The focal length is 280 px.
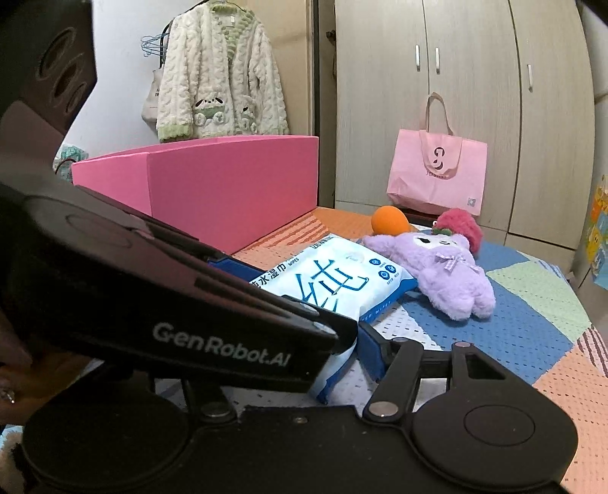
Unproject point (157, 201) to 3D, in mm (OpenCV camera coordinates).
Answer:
(-103, -45, 186)

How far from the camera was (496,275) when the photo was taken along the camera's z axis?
9.49 inches

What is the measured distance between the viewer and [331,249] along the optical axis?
0.20 m

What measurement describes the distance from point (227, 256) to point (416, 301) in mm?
143

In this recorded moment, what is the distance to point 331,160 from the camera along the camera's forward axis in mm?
1270

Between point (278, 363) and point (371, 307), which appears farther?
point (371, 307)

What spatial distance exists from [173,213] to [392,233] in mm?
222

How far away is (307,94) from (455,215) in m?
1.11

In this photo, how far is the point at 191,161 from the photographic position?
0.20m

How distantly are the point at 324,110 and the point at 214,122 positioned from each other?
0.54 metres

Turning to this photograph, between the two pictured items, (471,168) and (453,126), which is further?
(453,126)

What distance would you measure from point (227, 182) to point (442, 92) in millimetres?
932

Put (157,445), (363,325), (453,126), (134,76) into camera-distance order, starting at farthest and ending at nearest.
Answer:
(134,76)
(453,126)
(363,325)
(157,445)

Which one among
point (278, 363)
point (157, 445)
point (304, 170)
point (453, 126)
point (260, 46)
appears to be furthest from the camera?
point (260, 46)

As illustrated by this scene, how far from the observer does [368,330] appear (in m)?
0.13

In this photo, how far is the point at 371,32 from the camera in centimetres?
77.6

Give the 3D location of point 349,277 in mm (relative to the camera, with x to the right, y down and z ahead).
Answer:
(31, 9, 172)

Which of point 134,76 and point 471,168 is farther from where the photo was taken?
point 134,76

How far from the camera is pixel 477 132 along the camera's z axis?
2.507ft

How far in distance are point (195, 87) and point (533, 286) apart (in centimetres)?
108.1

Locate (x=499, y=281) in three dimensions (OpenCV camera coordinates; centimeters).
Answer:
(20.0, 1.8, 23.0)

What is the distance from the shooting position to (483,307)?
0.540 feet

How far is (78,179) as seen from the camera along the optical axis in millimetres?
245
